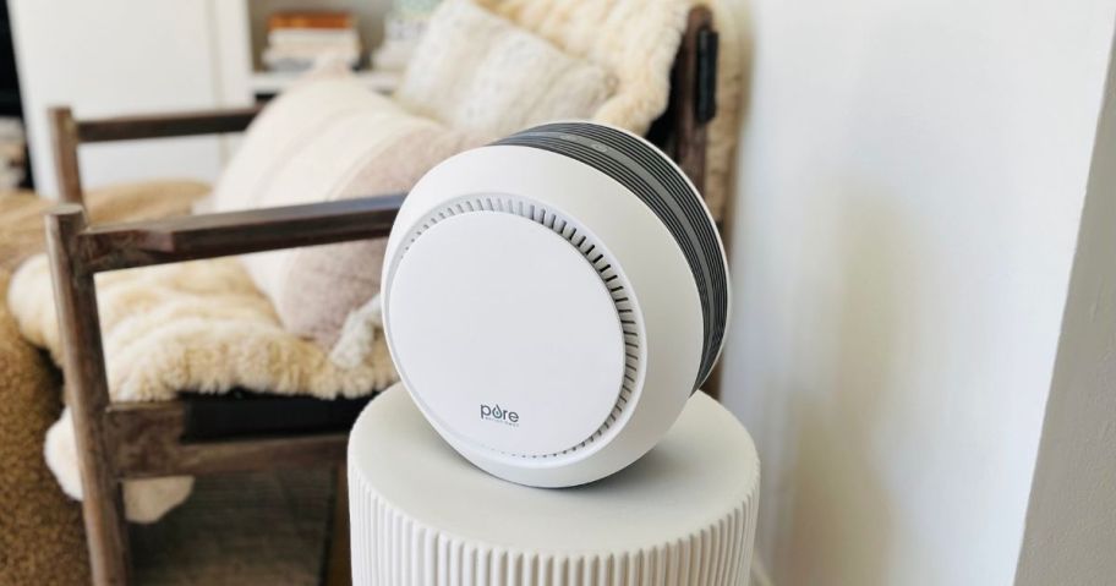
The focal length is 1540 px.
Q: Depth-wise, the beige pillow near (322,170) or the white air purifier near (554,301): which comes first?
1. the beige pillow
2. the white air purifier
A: 2
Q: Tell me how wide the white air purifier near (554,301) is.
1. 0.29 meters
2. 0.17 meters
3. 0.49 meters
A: 1
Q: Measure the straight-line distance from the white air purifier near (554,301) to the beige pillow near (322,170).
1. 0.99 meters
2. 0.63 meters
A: 2
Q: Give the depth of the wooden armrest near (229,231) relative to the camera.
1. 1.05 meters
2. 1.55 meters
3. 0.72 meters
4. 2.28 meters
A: 2
